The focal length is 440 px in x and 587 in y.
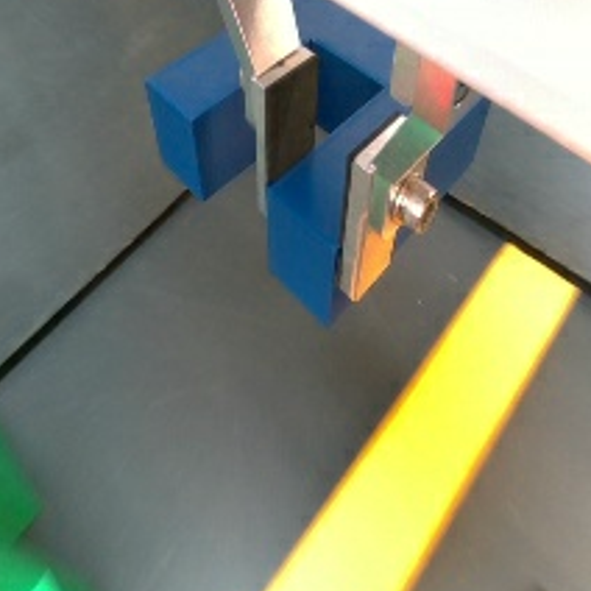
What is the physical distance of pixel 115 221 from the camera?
295 mm

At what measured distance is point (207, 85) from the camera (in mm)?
182

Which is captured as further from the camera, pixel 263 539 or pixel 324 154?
pixel 263 539

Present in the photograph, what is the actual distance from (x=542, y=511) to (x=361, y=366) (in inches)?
4.13

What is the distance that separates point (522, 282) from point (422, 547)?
4.62 inches

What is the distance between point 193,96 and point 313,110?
0.05m

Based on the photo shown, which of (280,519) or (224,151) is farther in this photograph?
(280,519)

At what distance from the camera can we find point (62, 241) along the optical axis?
27.8 cm

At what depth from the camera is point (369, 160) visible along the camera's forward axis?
115 millimetres

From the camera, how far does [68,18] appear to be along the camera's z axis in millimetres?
278

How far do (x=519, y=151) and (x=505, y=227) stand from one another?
3.6 cm

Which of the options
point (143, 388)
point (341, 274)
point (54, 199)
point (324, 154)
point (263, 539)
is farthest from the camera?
point (54, 199)

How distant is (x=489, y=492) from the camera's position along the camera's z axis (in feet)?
0.71

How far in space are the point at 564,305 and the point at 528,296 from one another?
0.02m

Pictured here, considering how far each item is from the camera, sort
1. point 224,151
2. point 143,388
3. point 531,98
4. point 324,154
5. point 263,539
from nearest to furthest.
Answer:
point 531,98 < point 324,154 < point 224,151 < point 263,539 < point 143,388

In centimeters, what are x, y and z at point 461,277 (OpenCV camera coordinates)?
(10.4, -0.8, 27.5)

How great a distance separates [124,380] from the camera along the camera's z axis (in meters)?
0.26

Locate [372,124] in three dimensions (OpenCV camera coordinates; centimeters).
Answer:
(3.0, -5.0, 17.1)

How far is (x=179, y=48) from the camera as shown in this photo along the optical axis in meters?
0.32

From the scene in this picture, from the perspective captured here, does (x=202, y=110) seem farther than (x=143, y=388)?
No

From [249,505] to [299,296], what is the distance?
4.07 inches

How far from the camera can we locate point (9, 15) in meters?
0.26

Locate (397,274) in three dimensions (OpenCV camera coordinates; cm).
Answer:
(6.5, -1.0, 27.9)
